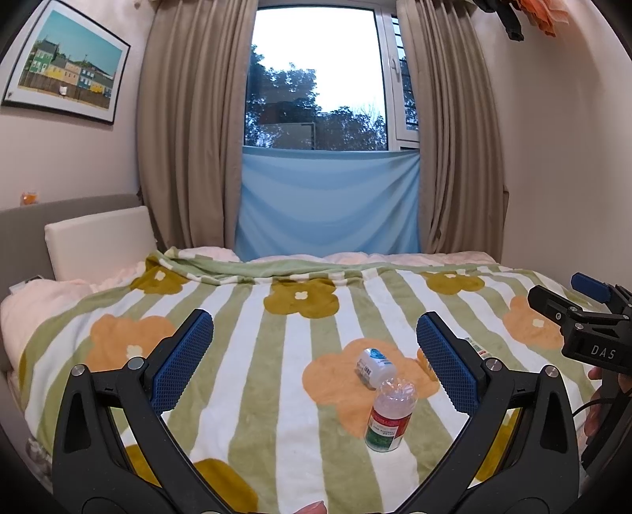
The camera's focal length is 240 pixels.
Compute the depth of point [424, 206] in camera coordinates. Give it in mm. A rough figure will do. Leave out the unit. 1238
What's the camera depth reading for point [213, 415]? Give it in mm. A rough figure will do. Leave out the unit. 355
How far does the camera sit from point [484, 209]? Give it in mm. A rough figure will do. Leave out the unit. 1182
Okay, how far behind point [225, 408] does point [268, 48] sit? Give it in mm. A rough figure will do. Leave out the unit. 705
